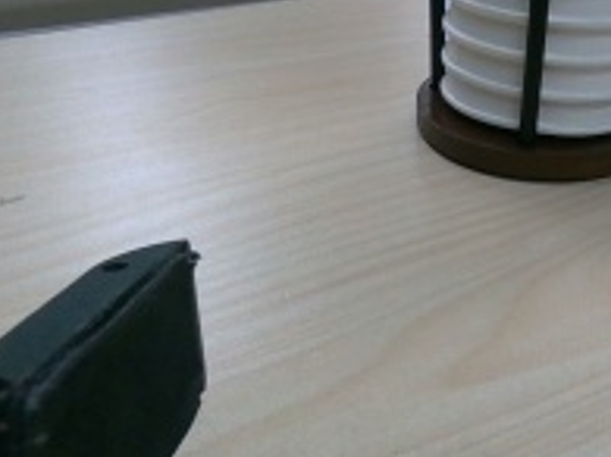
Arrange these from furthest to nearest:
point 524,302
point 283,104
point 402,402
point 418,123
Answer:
point 283,104 → point 418,123 → point 524,302 → point 402,402

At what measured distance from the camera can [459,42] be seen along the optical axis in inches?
10.00

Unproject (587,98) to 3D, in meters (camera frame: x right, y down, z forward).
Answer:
(0.102, -0.048, 0.232)

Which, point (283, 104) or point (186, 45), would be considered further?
point (186, 45)

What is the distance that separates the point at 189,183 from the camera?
0.255 meters

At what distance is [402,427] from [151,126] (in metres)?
0.188

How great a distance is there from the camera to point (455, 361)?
0.548 feet

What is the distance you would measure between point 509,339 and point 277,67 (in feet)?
0.733

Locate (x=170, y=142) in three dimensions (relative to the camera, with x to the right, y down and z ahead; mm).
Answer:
(-51, -34, 284)

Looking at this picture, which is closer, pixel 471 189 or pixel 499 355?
pixel 499 355

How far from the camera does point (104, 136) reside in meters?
0.289

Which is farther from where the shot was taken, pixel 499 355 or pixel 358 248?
pixel 358 248

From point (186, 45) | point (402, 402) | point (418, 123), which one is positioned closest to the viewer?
point (402, 402)

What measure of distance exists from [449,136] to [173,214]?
105mm

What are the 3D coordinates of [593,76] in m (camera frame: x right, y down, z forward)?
(0.103, -0.055, 0.229)

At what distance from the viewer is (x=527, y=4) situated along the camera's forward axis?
0.223 m

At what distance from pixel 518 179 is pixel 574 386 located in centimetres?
10.7

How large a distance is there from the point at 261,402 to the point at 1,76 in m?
0.252

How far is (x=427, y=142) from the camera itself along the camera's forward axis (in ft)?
0.899

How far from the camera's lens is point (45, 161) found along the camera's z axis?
27.1cm

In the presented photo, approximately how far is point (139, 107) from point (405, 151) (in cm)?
12.0

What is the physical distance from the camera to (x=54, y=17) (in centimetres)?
150.9

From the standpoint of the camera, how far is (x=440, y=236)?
217mm
